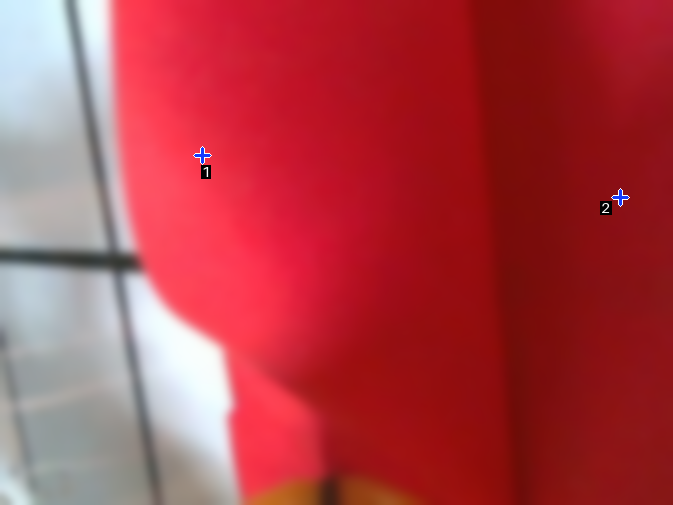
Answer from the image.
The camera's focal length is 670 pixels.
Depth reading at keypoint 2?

It's 60 mm away.

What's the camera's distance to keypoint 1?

Keypoint 1 sits about 79 mm away.

